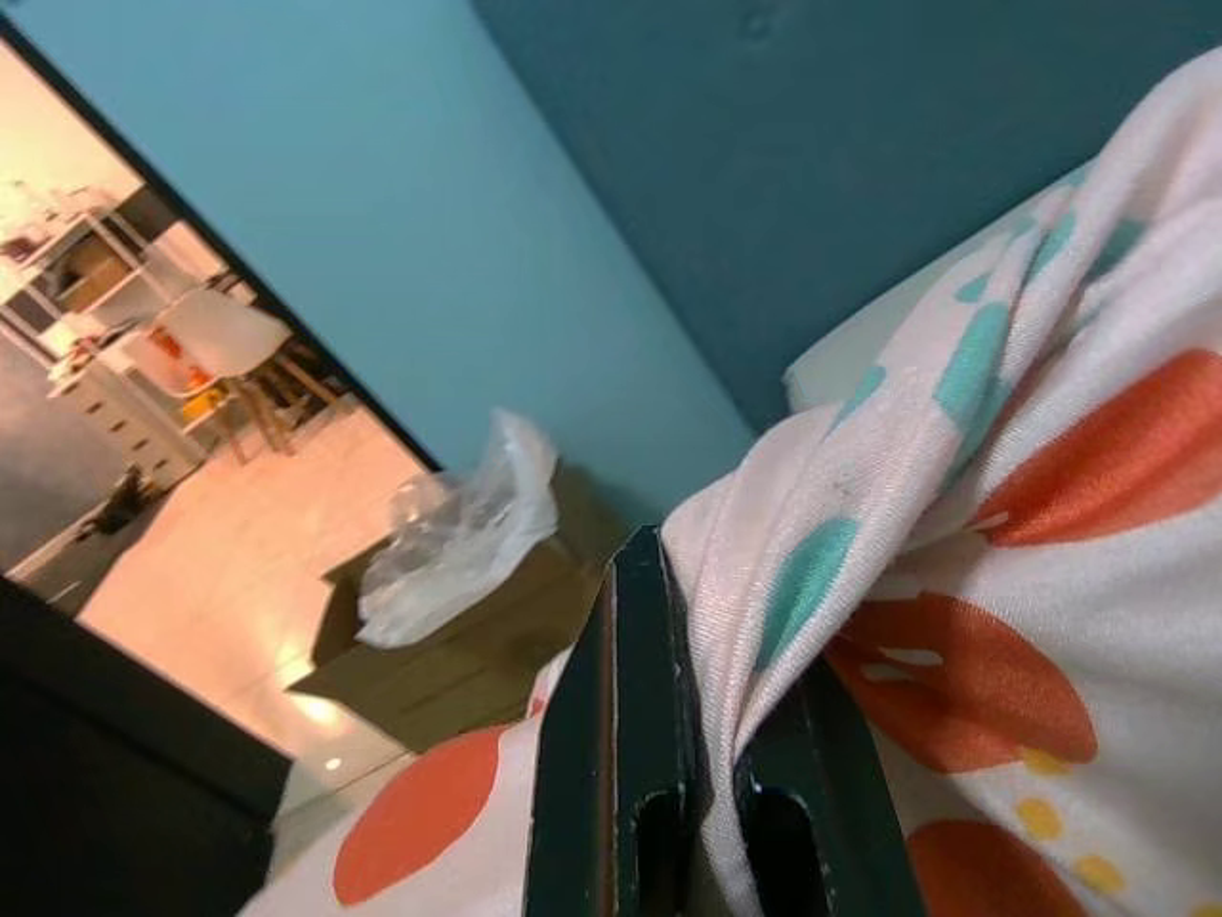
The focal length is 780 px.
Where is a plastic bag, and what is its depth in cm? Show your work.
Pixel: (464, 535)
Edges: (359, 611), (554, 451)
Apparent size = sqrt((554 - 359)^2 + (611 - 451)^2) = 252 px
Real size ≈ 31.7 cm
Distance from the camera = focal length * real size / apparent size = 780 * 31.7 / 252 = 98.1 cm
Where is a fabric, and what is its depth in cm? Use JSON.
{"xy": [990, 533], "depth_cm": 8.4}
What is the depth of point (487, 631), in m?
0.91
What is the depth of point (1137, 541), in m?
0.07
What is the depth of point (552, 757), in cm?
7.1
